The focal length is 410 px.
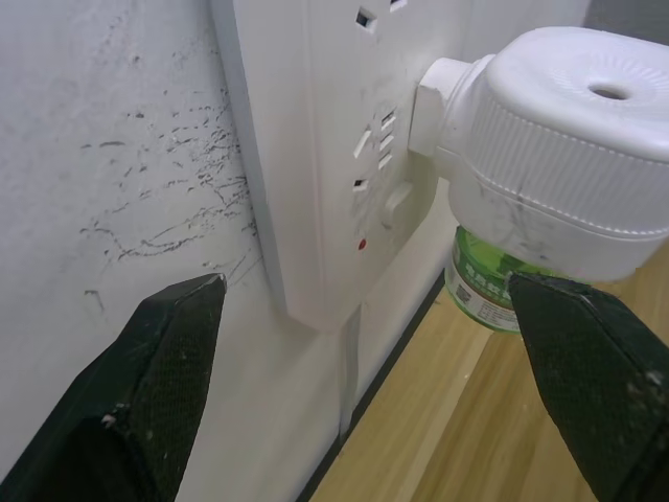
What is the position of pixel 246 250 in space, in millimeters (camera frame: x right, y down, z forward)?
(-27, 0, 125)

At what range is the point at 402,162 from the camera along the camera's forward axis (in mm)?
142

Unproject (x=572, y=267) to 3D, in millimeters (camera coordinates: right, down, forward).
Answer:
(58, 4, 100)

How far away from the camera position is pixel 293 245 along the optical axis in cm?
12.6

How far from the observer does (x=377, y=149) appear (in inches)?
4.87

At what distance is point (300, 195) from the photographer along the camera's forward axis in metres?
0.114

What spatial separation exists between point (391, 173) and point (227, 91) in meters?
0.062

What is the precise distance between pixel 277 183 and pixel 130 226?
3.8cm

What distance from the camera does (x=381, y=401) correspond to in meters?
0.318

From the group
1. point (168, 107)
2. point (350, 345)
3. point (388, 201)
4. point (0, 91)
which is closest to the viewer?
point (0, 91)

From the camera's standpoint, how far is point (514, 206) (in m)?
0.100

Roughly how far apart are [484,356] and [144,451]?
0.325m

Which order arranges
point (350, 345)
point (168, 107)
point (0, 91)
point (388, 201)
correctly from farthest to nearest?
1. point (350, 345)
2. point (388, 201)
3. point (168, 107)
4. point (0, 91)

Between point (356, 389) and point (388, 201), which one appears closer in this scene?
point (388, 201)

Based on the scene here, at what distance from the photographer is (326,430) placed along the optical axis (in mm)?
280

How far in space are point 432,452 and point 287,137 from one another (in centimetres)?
26.9

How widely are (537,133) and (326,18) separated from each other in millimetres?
52

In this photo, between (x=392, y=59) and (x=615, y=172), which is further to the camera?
(x=392, y=59)

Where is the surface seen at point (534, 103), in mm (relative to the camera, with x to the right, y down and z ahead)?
(43, -32, 88)

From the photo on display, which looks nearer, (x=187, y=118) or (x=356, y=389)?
(x=187, y=118)

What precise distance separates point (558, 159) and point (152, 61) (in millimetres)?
86

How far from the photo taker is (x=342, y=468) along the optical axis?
28.8 cm

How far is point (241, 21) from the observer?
83 millimetres
